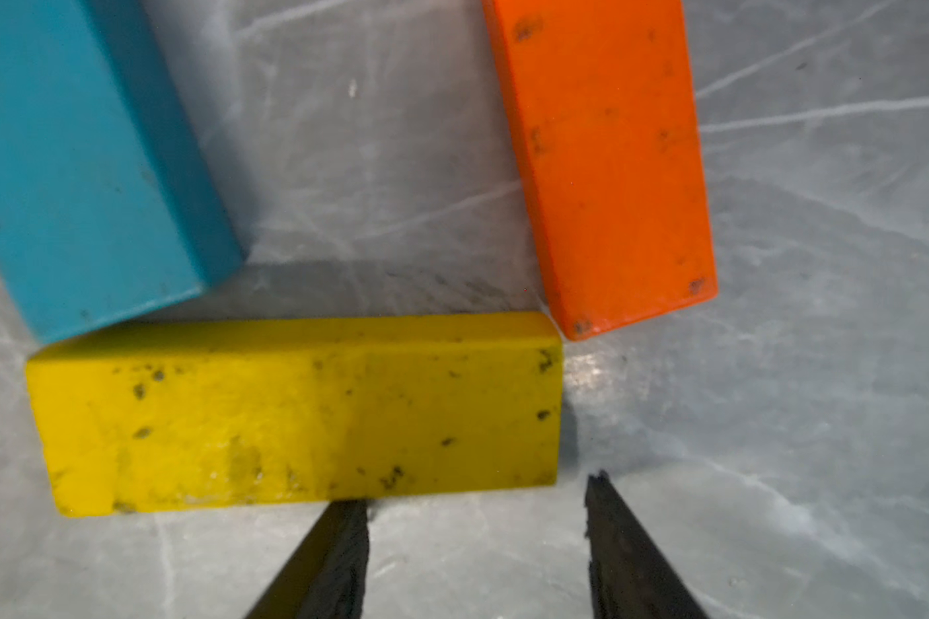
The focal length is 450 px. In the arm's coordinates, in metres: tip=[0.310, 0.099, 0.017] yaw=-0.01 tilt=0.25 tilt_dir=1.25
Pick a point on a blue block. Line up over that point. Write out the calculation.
Blue block: pixel (0, 11)
Going straight down, the gripper lands at: (479, 479)
Error right in the picture ~ -0.069 m
Error up in the picture ~ 0.087 m
Picture right, in the arm's axes = (cos(yaw), sin(yaw)) = (cos(-0.01), sin(-0.01)) = (1.000, -0.010)
Picture up, in the arm's axes = (-sin(yaw), cos(yaw)) = (0.010, 1.000)
Move = error right * picture right + error up * picture up = -0.069 * (1.000, -0.010) + 0.087 * (0.010, 1.000) = (-0.068, 0.088) m
Target = tip + move = (0.310, 0.099) + (-0.068, 0.088) = (0.242, 0.187) m
Distance to move = sqrt((-0.068)**2 + 0.088**2) = 0.111 m
Lined up already (within 0.02 m)? 0.111 >= 0.02, so no
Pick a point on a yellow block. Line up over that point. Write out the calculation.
Yellow block: pixel (185, 416)
Going straight down, the gripper lands at: (479, 479)
Error right in the picture ~ -0.052 m
Error up in the picture ~ 0.027 m
Picture right, in the arm's axes = (cos(yaw), sin(yaw)) = (cos(-0.01), sin(-0.01)) = (1.000, -0.010)
Picture up, in the arm's axes = (-sin(yaw), cos(yaw)) = (0.010, 1.000)
Move = error right * picture right + error up * picture up = -0.052 * (1.000, -0.010) + 0.027 * (0.010, 1.000) = (-0.052, 0.028) m
Target = tip + move = (0.310, 0.099) + (-0.052, 0.028) = (0.258, 0.127) m
Distance to move = sqrt((-0.052)**2 + 0.028**2) = 0.059 m
Lined up already (within 0.02 m)? 0.059 >= 0.02, so no
